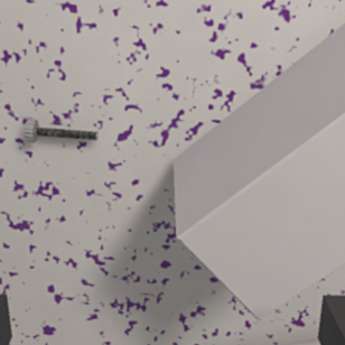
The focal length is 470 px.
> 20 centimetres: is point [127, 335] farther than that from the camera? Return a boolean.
True
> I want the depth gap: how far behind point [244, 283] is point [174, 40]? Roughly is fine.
About 4 centimetres.
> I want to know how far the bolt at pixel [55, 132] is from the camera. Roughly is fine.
Its depth is about 24 centimetres.
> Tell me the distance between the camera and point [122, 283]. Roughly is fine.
Around 29 centimetres.
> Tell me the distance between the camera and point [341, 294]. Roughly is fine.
Somewhere near 29 centimetres.
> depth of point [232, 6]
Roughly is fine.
22 centimetres, roughly.
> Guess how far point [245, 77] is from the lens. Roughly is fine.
I'd estimate 23 centimetres.
